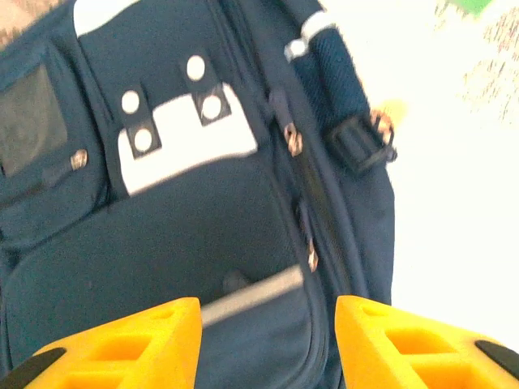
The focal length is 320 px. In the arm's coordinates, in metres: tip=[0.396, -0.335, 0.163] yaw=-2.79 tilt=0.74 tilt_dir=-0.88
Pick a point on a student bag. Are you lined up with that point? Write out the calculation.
Student bag: at (162, 243)
Spot straight below the gripper: (312, 291)
Offset right in the image ≈ -0.101 m
Offset up in the image ≈ 0.031 m
Image right, in the arm's axes = (cos(yaw), sin(yaw)) = (cos(-2.79), sin(-2.79)) = (-0.939, -0.344)
Image up, in the arm's axes = (-sin(yaw), cos(yaw)) = (0.344, -0.939)
Move = offset right × image right + offset up × image up = -0.101 × (-0.939, -0.344) + 0.031 × (0.344, -0.939) = (0.106, 0.006) m
Goal = tip + move = (0.396, -0.335) + (0.106, 0.006) = (0.502, -0.329) m
Distance to move = √(0.106² + 0.006²) = 0.106 m
Lined up (within 0.02 m)? 0.106 ≥ 0.02, so no
